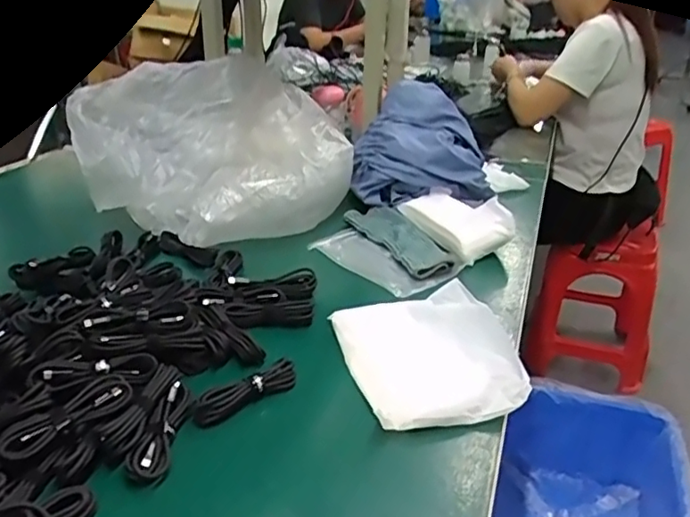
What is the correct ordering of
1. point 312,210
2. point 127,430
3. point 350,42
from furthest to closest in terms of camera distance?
1. point 350,42
2. point 312,210
3. point 127,430

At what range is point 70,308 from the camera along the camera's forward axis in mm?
691

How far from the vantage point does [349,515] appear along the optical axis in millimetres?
480

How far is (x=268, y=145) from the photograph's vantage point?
3.173ft

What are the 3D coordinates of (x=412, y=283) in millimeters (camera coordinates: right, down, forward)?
(90, 34, 801)

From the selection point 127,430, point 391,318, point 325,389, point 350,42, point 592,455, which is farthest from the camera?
point 350,42

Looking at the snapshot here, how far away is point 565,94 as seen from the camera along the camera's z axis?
129.2 cm

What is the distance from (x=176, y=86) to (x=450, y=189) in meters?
0.498

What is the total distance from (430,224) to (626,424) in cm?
79.9

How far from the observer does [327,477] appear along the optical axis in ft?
1.682

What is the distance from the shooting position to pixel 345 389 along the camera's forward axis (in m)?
0.617

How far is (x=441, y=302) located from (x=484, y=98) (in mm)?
1142

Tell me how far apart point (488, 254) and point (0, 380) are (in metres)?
0.633

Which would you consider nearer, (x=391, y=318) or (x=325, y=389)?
(x=325, y=389)

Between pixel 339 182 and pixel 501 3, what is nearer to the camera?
pixel 339 182

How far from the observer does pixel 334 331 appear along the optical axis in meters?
0.699

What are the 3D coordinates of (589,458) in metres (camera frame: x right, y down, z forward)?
(0.579, 0.473, 1.425)

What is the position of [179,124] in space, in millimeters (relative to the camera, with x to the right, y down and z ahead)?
(-288, -234, 1050)

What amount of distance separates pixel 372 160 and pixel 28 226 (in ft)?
6.366

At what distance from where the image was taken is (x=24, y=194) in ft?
7.722

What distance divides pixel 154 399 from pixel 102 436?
5.8 cm

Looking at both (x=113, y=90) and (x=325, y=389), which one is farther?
(x=113, y=90)

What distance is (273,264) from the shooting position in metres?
0.850
